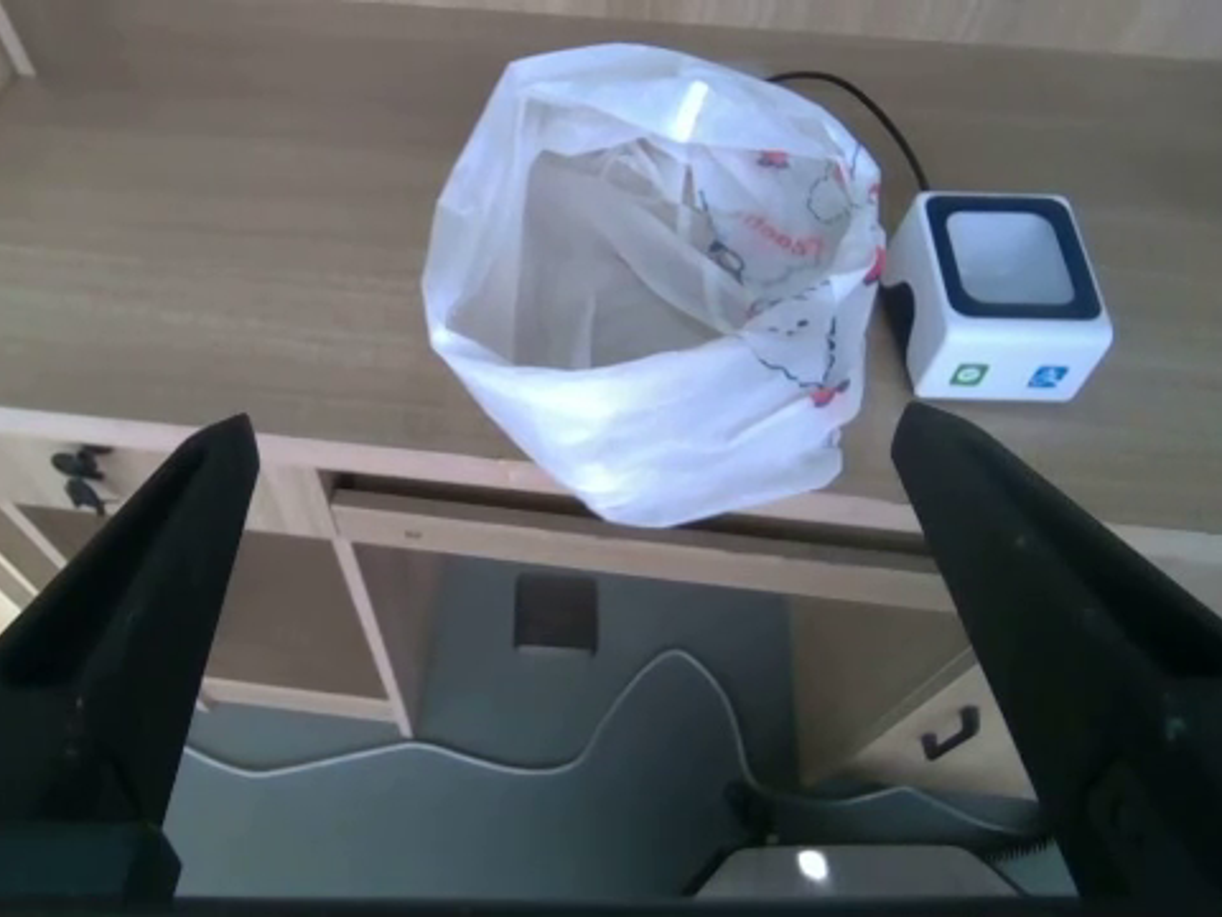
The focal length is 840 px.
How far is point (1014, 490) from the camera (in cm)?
10.4
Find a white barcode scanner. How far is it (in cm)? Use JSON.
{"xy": [1004, 291], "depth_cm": 46.7}
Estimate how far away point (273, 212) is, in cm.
57.8
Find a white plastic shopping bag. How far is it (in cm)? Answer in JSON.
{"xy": [660, 281], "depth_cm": 53.8}
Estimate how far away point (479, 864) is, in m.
1.004
